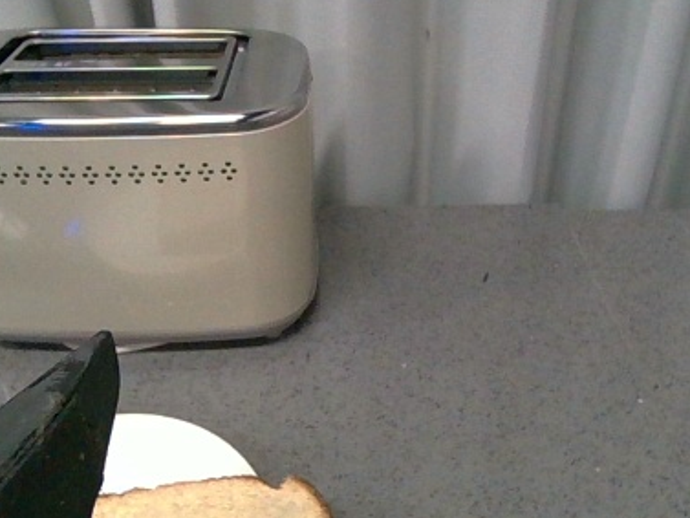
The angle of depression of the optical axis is 35°.
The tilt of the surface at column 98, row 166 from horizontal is 86°.
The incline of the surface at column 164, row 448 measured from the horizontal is 33°.
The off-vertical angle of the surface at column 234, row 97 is 85°.
